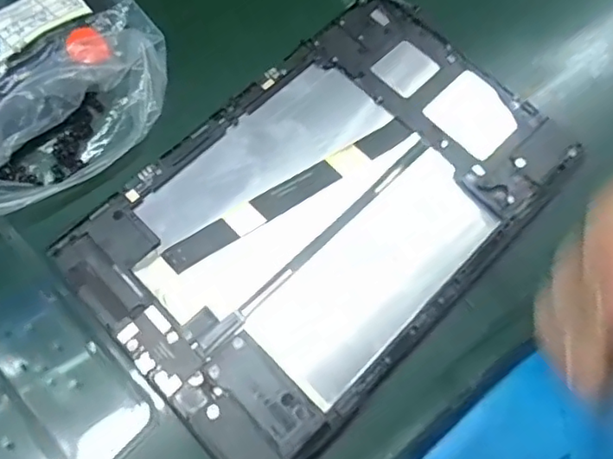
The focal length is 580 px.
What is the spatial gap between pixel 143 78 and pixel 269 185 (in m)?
0.101

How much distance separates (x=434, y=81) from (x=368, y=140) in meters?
0.055

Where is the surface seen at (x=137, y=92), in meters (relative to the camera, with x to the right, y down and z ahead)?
(-0.095, -0.077, 0.315)

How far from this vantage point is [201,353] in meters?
0.256

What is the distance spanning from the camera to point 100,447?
0.865 ft

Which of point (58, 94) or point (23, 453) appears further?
point (58, 94)

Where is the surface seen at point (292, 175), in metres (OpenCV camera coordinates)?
(-0.007, -0.027, 0.291)

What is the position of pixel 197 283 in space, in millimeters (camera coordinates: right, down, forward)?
(-51, 25, 268)

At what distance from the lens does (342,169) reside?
0.297m

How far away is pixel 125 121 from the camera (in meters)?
0.323

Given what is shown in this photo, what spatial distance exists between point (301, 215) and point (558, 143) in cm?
14.4

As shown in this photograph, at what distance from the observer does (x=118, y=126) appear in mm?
322

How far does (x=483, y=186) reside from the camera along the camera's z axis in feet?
0.982

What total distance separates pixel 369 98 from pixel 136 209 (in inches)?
5.40

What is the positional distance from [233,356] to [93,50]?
19.7 centimetres

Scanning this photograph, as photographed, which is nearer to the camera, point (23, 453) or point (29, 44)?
point (23, 453)

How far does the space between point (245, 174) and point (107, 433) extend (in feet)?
0.454

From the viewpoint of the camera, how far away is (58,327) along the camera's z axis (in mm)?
281

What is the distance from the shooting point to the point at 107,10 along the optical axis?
1.109 feet

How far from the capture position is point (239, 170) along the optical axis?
289 mm

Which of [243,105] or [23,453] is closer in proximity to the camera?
[23,453]
